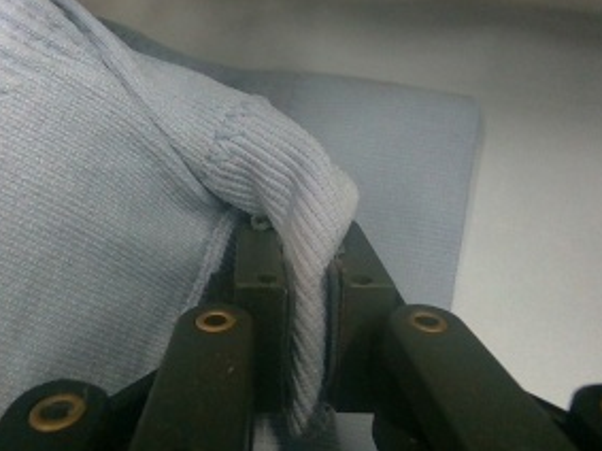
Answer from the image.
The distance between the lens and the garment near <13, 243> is 10.4 centimetres.
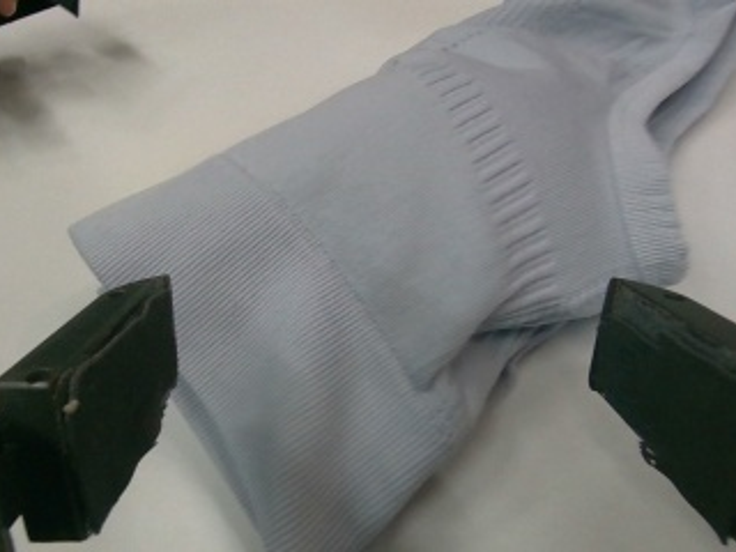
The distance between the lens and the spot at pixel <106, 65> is 36.9 centimetres.
